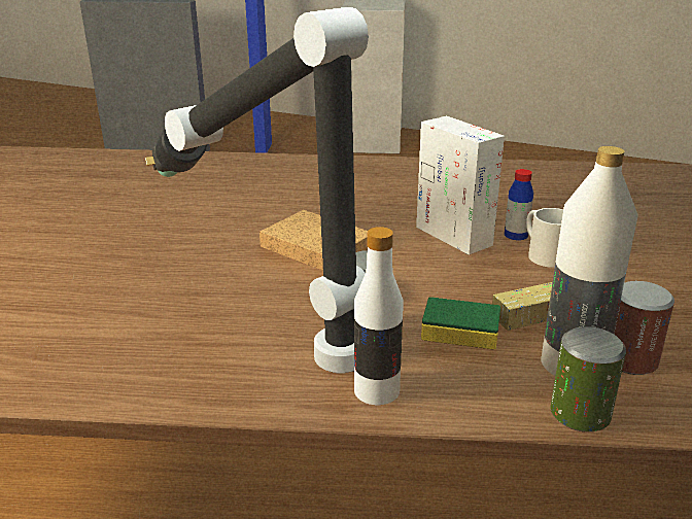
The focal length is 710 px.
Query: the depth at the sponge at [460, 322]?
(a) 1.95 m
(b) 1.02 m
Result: (b) 1.02 m
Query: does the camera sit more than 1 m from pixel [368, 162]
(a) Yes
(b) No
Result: (a) Yes
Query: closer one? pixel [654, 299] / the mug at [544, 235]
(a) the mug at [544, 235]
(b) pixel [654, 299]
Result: (b) pixel [654, 299]
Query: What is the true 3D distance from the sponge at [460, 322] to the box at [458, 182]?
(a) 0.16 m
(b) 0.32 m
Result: (b) 0.32 m
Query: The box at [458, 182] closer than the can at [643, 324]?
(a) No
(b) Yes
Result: (a) No
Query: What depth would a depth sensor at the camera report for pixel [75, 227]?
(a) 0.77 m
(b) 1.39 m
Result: (b) 1.39 m
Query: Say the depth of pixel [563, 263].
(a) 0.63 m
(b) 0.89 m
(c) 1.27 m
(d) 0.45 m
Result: (b) 0.89 m
